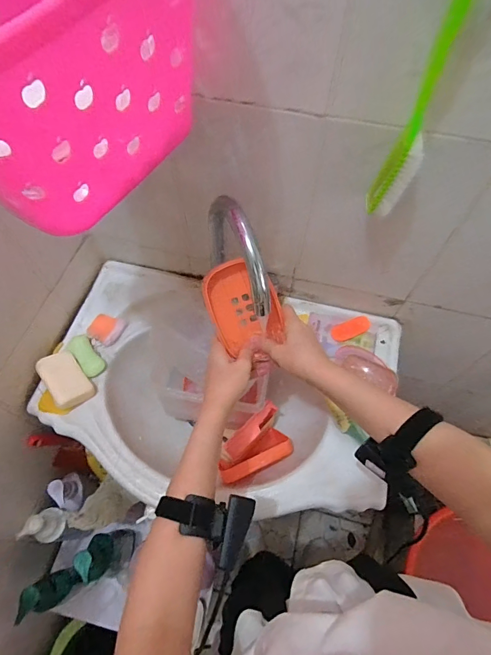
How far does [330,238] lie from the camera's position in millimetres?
566

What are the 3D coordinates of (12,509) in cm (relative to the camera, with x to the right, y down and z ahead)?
(-42.0, 32.8, 66.0)

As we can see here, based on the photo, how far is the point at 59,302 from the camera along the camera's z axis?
2.182ft

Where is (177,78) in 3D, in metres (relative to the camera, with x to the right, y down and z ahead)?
(-0.060, -0.220, 0.324)

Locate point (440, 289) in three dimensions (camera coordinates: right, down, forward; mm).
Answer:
(316, -62, 592)

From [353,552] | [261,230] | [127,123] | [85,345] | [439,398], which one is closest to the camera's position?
[127,123]

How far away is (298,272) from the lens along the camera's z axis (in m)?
0.65

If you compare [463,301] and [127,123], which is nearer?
[127,123]

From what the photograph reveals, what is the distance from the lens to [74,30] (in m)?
0.22

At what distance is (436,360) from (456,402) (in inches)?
6.05

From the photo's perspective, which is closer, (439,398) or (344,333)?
(344,333)

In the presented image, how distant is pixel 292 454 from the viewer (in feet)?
2.09

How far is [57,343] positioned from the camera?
0.67 metres

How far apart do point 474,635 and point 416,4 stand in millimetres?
470

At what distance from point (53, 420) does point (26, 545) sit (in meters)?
0.33

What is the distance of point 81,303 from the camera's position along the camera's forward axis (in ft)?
2.37

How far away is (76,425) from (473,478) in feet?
1.83

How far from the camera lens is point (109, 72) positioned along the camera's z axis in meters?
0.26

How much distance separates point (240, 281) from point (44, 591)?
65.6cm

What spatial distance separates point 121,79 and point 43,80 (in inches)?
2.68

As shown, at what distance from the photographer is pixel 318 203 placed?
1.698 feet

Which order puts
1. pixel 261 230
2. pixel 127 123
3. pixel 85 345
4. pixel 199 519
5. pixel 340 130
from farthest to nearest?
pixel 85 345 → pixel 261 230 → pixel 340 130 → pixel 199 519 → pixel 127 123

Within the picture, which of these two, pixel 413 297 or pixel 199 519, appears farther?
pixel 413 297
